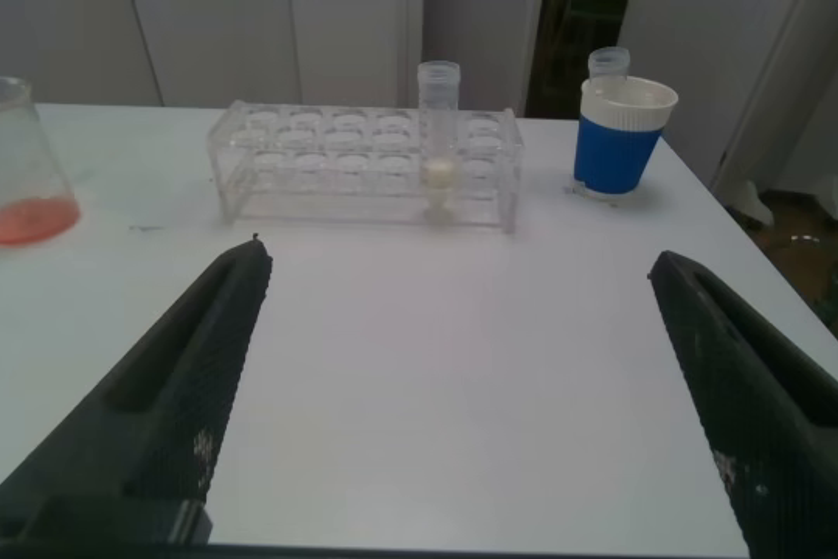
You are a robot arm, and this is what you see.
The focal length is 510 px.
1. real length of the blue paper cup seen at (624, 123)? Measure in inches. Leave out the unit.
3.9
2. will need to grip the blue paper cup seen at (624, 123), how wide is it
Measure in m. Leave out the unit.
0.062
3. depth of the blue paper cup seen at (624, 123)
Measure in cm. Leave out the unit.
40.2
